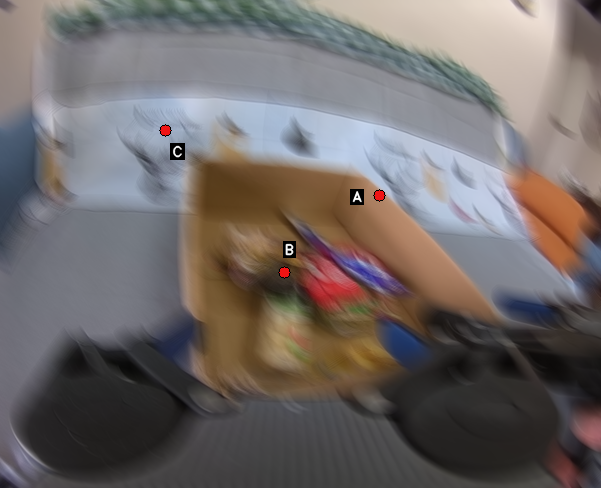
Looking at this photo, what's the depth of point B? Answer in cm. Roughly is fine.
around 30 cm
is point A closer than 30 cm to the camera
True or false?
false
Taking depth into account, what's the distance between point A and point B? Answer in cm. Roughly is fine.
around 22 cm
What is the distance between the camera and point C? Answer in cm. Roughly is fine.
around 52 cm
